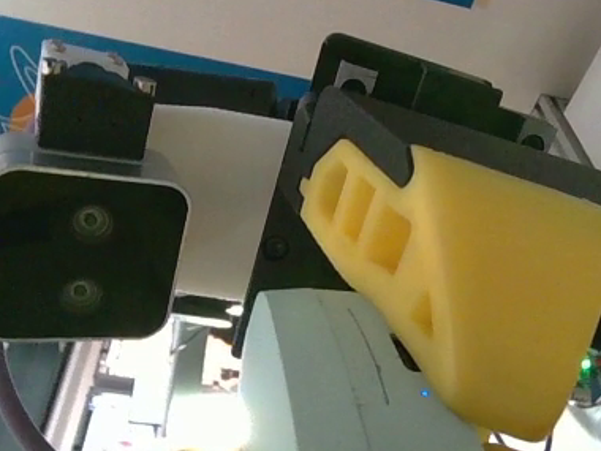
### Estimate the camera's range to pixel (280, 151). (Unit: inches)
6.3 in

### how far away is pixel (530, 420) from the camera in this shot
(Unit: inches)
2.8 in

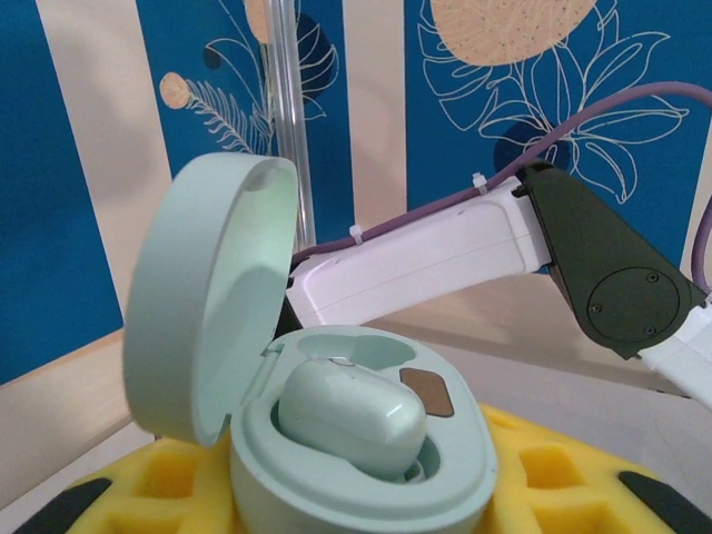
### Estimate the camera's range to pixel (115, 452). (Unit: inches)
21.8 in

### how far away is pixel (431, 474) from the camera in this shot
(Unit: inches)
2.4 in

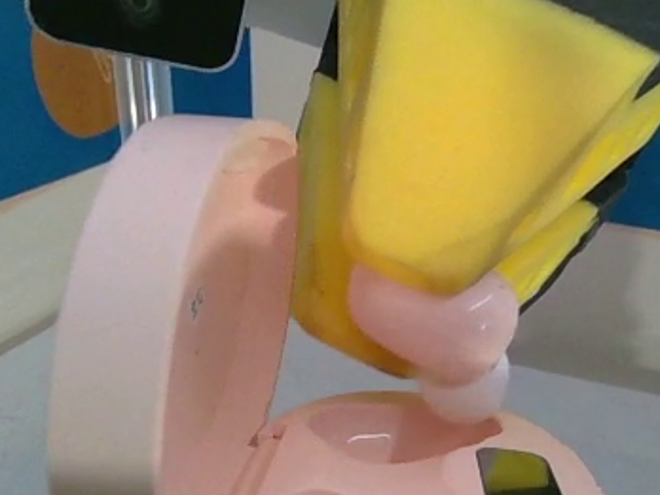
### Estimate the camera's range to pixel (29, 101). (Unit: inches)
28.0 in

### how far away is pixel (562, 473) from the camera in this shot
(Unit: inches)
3.0 in

